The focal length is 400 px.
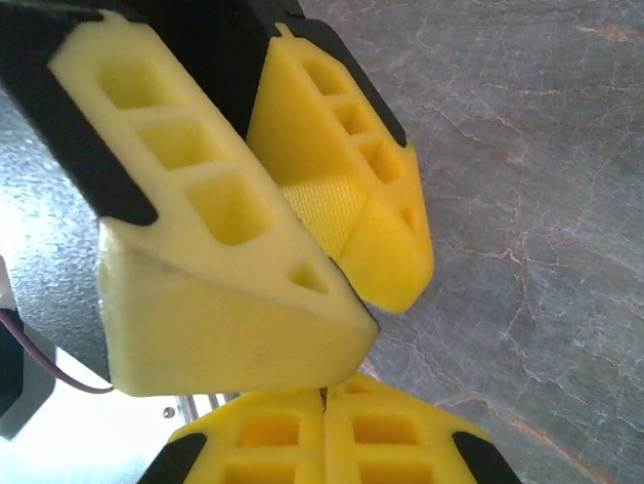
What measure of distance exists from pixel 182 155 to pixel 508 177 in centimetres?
26.3

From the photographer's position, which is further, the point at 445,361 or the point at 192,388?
the point at 445,361

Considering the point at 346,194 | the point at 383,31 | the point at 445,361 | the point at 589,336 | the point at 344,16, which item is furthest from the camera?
the point at 344,16

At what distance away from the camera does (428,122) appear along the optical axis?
0.327 m

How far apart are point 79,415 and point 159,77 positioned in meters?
0.601

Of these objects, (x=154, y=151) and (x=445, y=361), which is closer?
(x=154, y=151)

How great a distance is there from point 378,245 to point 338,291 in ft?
0.093

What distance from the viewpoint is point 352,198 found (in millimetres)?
85

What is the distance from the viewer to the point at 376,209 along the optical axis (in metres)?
0.083

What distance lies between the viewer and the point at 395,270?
8.6 centimetres

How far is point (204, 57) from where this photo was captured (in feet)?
0.330

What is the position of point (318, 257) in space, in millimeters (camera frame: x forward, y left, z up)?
(62, 0, -2)

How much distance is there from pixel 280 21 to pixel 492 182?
0.230 metres

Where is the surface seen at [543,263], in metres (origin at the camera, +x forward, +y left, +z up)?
(0.247, -0.139, -0.013)

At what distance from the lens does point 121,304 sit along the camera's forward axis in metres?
0.049

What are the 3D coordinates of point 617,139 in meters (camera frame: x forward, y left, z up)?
(0.241, -0.182, 0.063)

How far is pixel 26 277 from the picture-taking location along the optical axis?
64 millimetres

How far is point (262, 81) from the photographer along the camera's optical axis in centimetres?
9.2

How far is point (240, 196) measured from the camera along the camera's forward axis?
62 millimetres

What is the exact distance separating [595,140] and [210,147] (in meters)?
0.271

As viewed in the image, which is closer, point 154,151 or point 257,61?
point 154,151

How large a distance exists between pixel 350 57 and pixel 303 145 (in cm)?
3.3

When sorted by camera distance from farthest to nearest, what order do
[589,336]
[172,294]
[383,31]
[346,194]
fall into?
[383,31]
[589,336]
[346,194]
[172,294]
